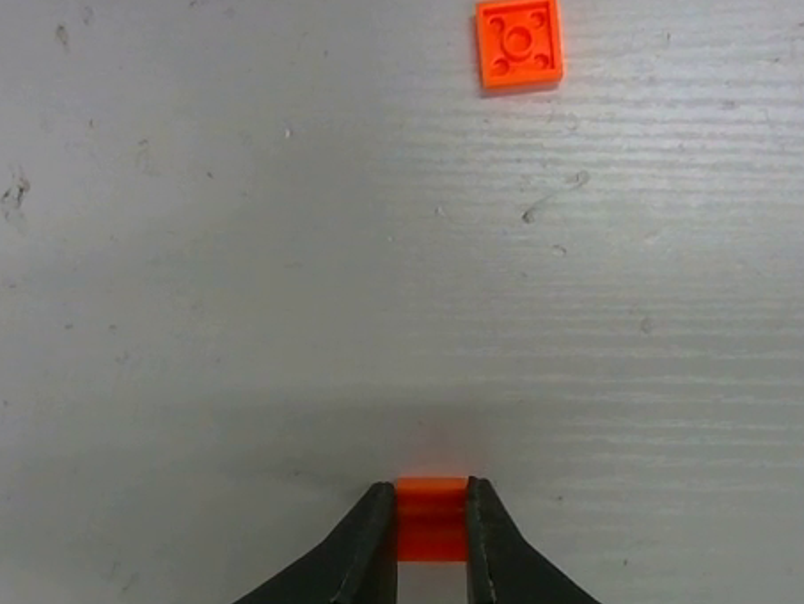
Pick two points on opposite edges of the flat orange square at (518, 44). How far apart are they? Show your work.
True size ≈ 1.6 cm
Endpoints: (478, 48), (559, 40)
Size in pixels = √((559 − 478)² + (48 − 40)²) = 81 px
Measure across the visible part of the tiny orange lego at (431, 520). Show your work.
True size ≈ 1.8 cm
Endpoints: (431, 478), (431, 562)
Size in pixels = 562 − 478 = 84 px
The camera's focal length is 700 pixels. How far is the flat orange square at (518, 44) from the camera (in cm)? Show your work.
Depth = focal length × true size / size in pixels = 700 × 1.6 / 81 = 13.8 cm
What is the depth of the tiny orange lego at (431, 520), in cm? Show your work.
Depth = focal length × true size / size in pixels = 700 × 1.8 / 84 = 15.0 cm
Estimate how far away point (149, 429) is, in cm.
15.4
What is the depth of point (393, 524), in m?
0.126
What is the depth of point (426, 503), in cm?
14.9
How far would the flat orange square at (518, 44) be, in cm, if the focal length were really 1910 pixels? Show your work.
Depth = focal length × true size / size in pixels = 1910 × 1.6 / 81 = 37.7 cm
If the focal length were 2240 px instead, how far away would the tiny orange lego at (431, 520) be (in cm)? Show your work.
Depth = focal length × true size / size in pixels = 2240 × 1.8 / 84 = 48.0 cm
